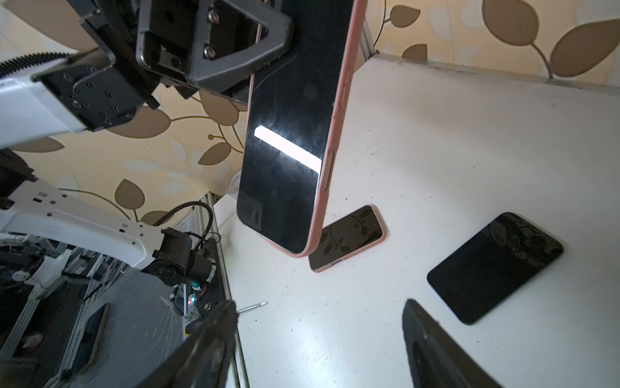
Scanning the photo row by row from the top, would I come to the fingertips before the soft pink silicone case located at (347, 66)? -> no
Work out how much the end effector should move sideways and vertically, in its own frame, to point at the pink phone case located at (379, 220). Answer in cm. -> 11.7 right, then 13.9 down
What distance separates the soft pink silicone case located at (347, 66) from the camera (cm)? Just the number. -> 11.0
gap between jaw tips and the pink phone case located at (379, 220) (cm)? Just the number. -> 32.3
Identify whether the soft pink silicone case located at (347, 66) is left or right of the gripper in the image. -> right
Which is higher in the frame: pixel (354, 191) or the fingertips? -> pixel (354, 191)
